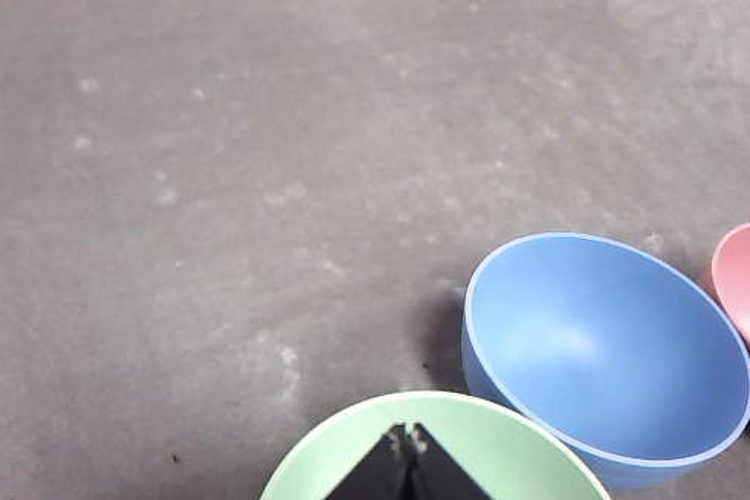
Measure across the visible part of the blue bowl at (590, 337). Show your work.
Actual span ≈ 14.8 cm
Edges: (480, 266), (734, 441)
Apparent span = sqrt((734 - 480)^2 + (441 - 266)^2) = 308 px
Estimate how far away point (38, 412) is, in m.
0.36
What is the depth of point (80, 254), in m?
0.43
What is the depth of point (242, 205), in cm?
48.7
